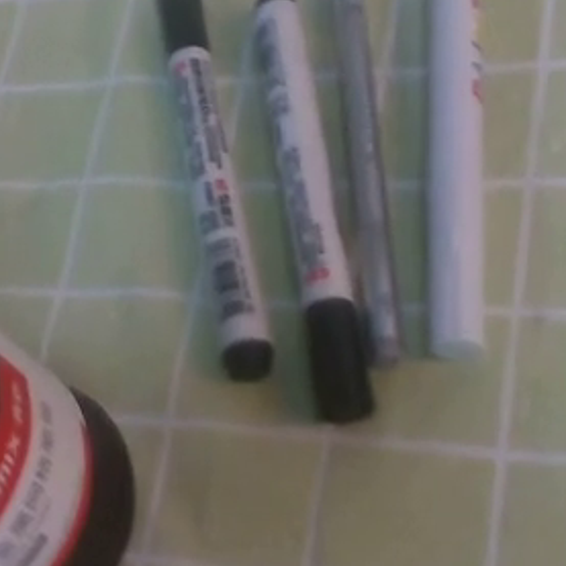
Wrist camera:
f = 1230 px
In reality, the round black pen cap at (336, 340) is 1.5 cm wide.
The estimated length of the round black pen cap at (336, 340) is 3.5 cm.
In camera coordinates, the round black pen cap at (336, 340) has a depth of 33.5 cm.
